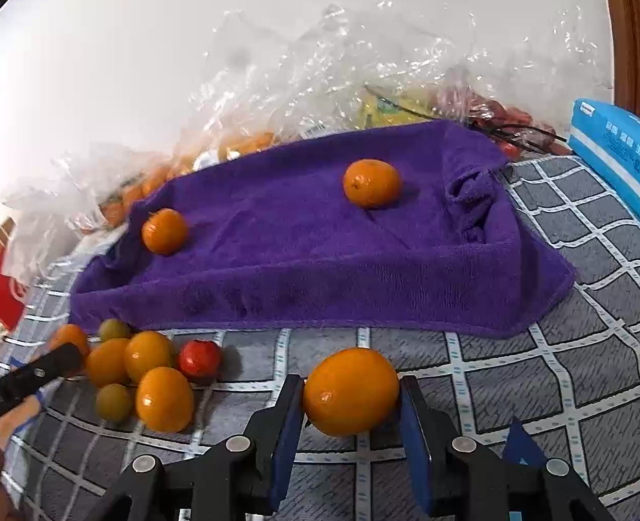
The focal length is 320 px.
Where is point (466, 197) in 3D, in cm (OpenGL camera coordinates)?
(8.0, 3.7, -16.1)

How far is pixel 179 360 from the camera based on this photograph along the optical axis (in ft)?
0.505

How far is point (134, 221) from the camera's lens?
0.295 m

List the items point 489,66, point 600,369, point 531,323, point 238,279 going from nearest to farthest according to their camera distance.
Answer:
1. point 600,369
2. point 531,323
3. point 238,279
4. point 489,66

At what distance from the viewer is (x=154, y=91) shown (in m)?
0.427

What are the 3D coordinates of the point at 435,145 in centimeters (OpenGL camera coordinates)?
(10.2, 10.8, -26.7)

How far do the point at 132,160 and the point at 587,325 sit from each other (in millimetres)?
529

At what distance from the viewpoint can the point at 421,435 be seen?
0.073 m

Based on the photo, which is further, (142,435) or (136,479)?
(142,435)

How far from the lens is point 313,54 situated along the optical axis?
0.342 meters

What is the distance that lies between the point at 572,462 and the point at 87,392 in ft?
0.936

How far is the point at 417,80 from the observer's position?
28.5 cm

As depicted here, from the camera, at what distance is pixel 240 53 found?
344 mm

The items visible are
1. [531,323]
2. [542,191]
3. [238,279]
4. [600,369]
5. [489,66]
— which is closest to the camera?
[600,369]

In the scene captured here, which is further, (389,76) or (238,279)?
(389,76)

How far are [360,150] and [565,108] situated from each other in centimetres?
30.6

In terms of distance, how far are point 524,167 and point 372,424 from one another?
0.829ft

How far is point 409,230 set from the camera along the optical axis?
20.3cm

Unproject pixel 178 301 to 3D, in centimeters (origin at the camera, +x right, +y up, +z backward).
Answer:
(-8.7, -2.3, -18.0)

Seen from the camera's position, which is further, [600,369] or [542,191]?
[542,191]

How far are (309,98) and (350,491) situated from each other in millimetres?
385

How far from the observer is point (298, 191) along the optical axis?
294 millimetres

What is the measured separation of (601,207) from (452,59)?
19.5 centimetres
